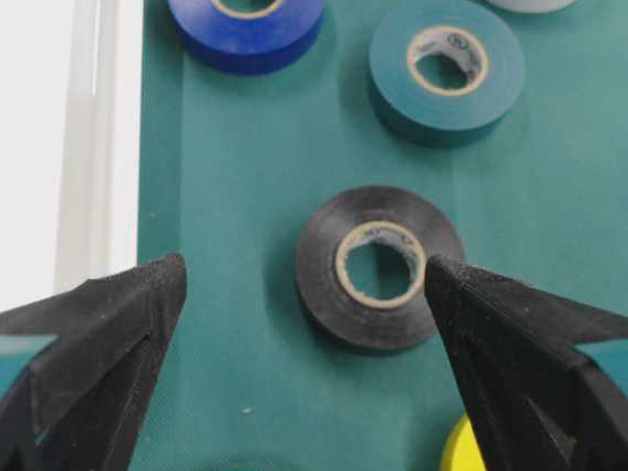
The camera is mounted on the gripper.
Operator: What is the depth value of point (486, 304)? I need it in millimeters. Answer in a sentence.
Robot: Seen from the camera, point (486, 304) lies at a depth of 131 millimeters.
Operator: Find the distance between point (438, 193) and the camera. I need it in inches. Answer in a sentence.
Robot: From where the picture was taken, point (438, 193) is about 12.7 inches away.
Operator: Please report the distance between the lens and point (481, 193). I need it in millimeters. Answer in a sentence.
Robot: From the lens, point (481, 193) is about 324 millimeters away.
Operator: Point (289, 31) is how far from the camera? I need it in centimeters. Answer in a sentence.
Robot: From the viewpoint of this photo, point (289, 31) is 32.4 centimeters away.
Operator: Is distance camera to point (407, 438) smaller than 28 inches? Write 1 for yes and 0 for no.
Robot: 1
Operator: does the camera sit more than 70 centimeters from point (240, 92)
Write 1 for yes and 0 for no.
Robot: 0
